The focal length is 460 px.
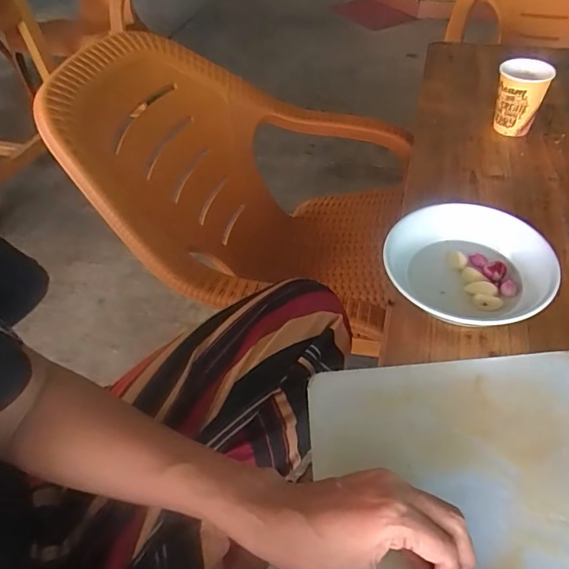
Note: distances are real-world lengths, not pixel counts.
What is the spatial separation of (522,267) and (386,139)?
625 millimetres

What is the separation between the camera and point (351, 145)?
5.607 ft

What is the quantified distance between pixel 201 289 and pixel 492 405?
43.5cm

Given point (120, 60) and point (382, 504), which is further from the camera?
point (120, 60)

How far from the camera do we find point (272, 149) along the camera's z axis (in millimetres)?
1843

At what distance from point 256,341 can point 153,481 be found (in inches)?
6.49

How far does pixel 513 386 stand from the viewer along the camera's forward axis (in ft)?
1.253

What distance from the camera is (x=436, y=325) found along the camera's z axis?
0.448 metres

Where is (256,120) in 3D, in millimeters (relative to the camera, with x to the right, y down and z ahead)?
(-58, -369, 1020)

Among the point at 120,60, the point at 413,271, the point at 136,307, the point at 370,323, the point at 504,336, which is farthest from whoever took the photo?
the point at 136,307

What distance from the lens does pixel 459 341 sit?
17.19 inches

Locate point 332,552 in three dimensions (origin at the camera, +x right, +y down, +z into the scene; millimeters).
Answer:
(29, 155, 274)

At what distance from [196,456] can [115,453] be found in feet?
0.179

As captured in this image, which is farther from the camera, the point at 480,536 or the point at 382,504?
the point at 480,536

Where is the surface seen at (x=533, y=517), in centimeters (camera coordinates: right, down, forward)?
(17.6, 16.3, 32.0)

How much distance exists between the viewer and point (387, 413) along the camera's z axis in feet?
1.255

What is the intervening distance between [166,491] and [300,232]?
2.696 feet

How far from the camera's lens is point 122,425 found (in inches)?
13.43

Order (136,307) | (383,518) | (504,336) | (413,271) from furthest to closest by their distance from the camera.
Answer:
(136,307) > (413,271) > (504,336) > (383,518)

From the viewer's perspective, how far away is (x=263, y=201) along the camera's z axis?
1081mm

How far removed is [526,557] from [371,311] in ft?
1.275

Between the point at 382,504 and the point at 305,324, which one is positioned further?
the point at 305,324

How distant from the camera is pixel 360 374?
40.6cm
